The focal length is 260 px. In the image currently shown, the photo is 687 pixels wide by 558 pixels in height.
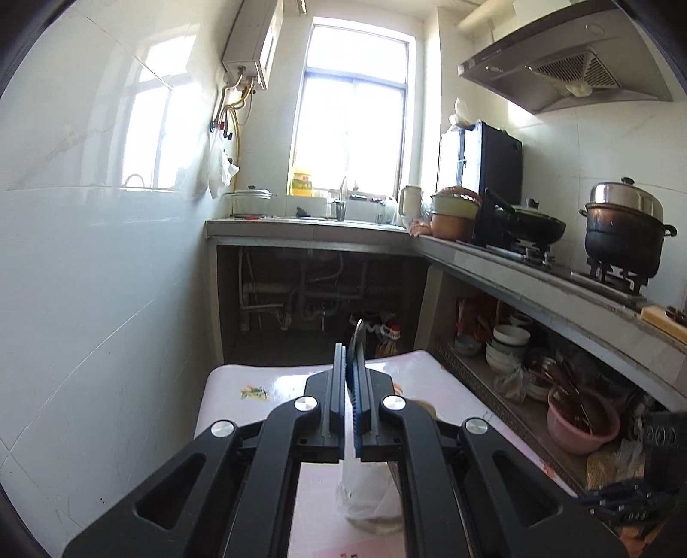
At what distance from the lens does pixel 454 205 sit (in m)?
0.968

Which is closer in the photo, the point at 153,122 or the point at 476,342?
the point at 153,122

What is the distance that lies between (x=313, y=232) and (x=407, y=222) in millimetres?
585

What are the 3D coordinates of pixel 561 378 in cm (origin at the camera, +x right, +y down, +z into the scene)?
(65.3, 26.8, 55.3)

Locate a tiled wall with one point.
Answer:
(107,279)

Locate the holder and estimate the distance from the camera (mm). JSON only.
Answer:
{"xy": [369, 494], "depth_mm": 200}

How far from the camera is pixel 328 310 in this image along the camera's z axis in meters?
1.579

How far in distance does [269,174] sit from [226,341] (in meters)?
1.029

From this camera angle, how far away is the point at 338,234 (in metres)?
1.144

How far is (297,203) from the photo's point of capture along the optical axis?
157.8 cm

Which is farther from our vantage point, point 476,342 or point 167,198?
point 476,342

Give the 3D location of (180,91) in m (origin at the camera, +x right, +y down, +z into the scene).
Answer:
(-0.485, -0.587, 0.502)

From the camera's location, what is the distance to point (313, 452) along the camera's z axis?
66mm

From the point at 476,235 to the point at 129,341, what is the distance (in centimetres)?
132.1

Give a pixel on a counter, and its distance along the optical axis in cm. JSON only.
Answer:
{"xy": [537, 275], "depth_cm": 49.6}

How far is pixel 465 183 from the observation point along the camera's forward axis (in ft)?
3.838

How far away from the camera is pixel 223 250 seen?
47.03 inches

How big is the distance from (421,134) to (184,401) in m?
2.032

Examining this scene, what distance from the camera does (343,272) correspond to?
1.514 meters

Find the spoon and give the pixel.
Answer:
(357,335)

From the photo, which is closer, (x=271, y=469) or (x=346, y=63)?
(x=271, y=469)
